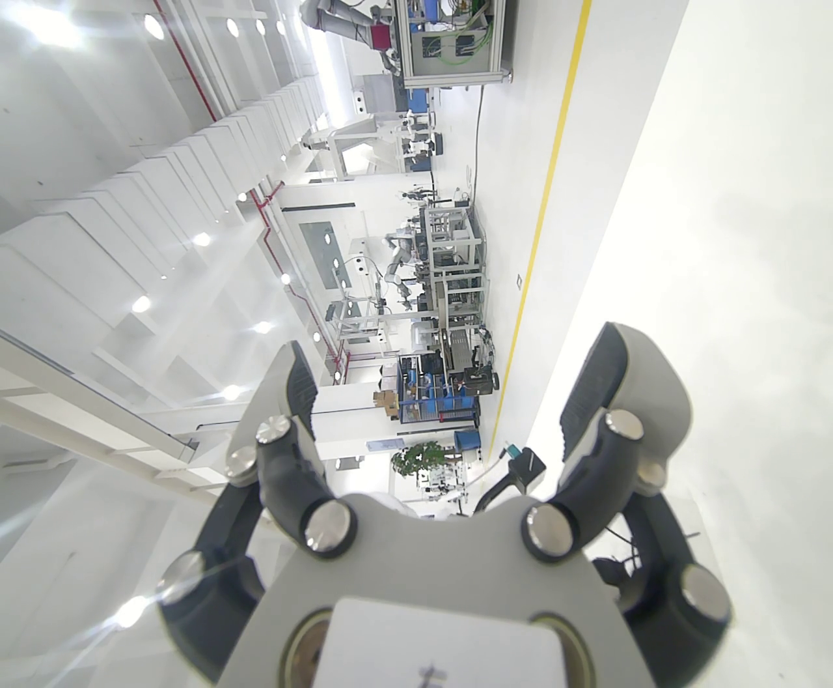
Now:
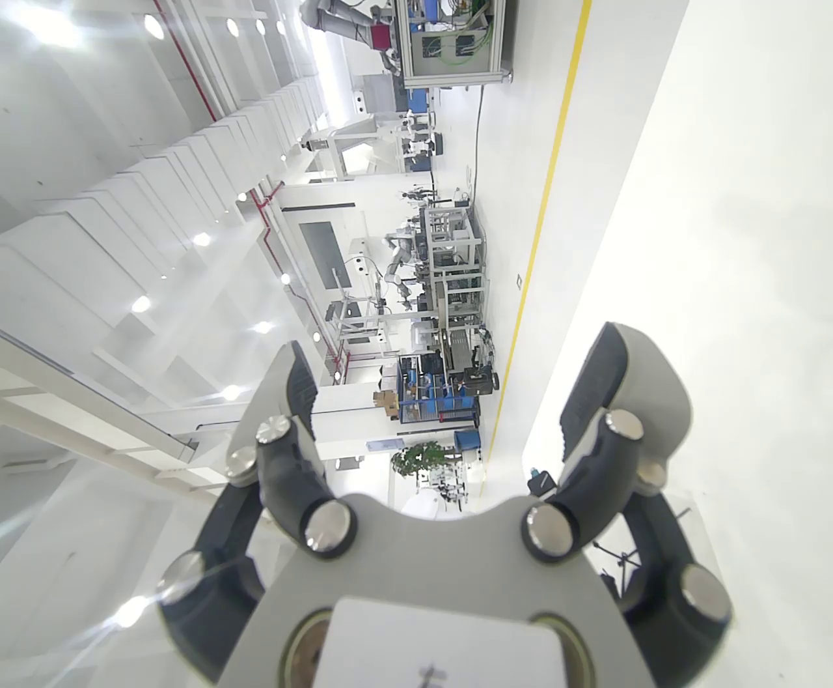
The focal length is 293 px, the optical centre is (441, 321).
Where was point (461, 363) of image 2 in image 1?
[461, 363]
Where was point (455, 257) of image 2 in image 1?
[455, 256]
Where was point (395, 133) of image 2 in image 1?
[395, 133]
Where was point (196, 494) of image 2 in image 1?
[197, 494]
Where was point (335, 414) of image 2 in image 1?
[335, 414]
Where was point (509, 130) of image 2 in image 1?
[509, 130]
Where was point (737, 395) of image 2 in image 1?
[737, 395]
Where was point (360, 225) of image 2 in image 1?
[360, 225]
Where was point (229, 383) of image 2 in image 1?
[229, 383]
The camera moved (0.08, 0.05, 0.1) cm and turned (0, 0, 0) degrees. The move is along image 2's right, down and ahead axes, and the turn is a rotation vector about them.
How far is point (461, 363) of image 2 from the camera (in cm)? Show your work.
Same point in image 1: (461, 363)
Lens distortion: small
Without the rotation = (461, 363) rotated by (0, 0, 0) degrees = (461, 363)
Shift in x = 461 - 461 = 0 px, too small to triangulate
Depth by eye ≈ 476.5 cm
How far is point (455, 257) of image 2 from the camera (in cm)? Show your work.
Same point in image 1: (455, 256)
Lens distortion: small
Without the rotation = (455, 256) rotated by (0, 0, 0) degrees = (455, 256)
Shift in y = 256 - 257 = -1 px, too small to triangulate
Depth by eye ≈ 437.6 cm
